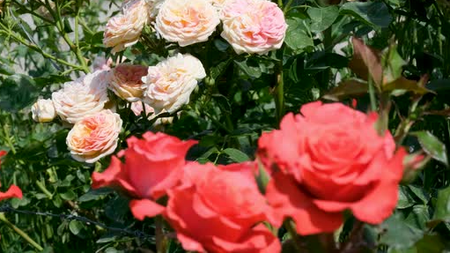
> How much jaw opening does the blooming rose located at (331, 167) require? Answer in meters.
0.107 meters
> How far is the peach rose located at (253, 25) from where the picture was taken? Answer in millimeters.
1344 millimeters
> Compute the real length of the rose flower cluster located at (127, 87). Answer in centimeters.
20.1 centimeters
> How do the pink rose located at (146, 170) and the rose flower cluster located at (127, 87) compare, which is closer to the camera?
the pink rose
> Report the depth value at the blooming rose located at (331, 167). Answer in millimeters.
889 millimeters
